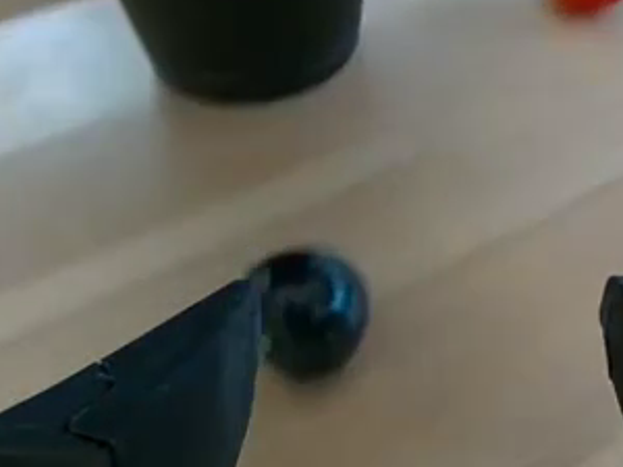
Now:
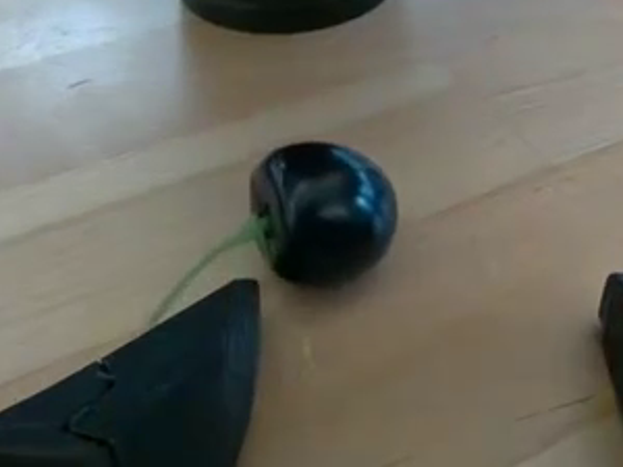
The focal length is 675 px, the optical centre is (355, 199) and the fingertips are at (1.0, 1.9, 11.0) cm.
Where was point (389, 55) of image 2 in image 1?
[357, 122]
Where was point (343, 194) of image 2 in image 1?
[320, 300]
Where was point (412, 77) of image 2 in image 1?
[379, 146]
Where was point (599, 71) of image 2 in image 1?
[547, 131]
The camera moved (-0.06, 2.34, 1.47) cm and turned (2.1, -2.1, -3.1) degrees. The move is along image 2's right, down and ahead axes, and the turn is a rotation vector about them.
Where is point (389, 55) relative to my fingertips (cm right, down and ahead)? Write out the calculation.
Match in image 1: (357, 122)
Lens distortion: small
With the camera's turn undone = (357, 122) rotated by (-2.1, 2.1, 3.1) degrees = (385, 148)
Shift in y = 148 - 55 = 93 px
Pixels from centre = 148 - 199 = -51 px
Depth = (focal length · move down - pixels from centre · move ahead) / shift = (675 · 2.34 - (-51) · 1.47) / 93 = (1579.5 - (-74.97)) / 93 = 1654.47 / 93 = 17.8 cm
Right of the camera = (x - centre x) · depth / focal length = (389 - 355) · 17.8 / 675 = 0.9 cm
Down from the camera = (y - centre y) · depth / focal length = (55 - 199) · 17.8 / 675 = -3.8 cm
From the fingertips = (right, down, depth) - fingertips = (0.9, -3.8, 17.8) - (1.0, 1.9, 11.0) = (-0.1, -5.7, 6.8) cm
Would the fingertips close on that exact spot? no
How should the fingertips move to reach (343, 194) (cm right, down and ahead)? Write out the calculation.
Match in image 1: (320, 300)
Lens distortion: small
With the camera's turn undone = (320, 300) rotated by (-2.1, 2.1, 3.1) degrees = (339, 324)
Shift in y = 324 - 194 = 130 px
Pixels from centre = 324 - 199 = 125 px
Depth = (focal length · move down - pixels from centre · move ahead) / shift = (675 · 2.34 - 125 · 1.47) / 130 = (1579.5 - 183.75) / 130 = 1395.75 / 130 = 10.7 cm
Right of the camera = (x - centre x) · depth / focal length = (343 - 355) · 10.7 / 675 = -0.2 cm
Down from the camera = (y - centre y) · depth / focal length = (194 - 199) · 10.7 / 675 = -0.1 cm
From the fingertips = (right, down, depth) - fingertips = (-0.2, -0.1, 10.7) - (1.0, 1.9, 11.0) = (-1.2, -2.0, -0.3) cm
Would the fingertips close on that exact spot? no
